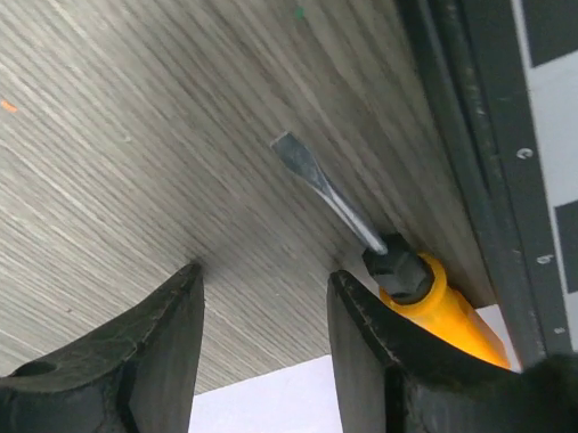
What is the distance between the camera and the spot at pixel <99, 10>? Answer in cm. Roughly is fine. 9 cm
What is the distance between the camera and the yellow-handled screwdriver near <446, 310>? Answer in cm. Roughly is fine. 14 cm
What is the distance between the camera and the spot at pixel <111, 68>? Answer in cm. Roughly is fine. 10 cm
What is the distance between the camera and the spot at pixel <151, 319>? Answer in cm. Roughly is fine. 10 cm
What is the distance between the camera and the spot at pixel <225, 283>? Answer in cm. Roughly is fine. 15 cm
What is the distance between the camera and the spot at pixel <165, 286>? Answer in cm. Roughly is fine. 12 cm
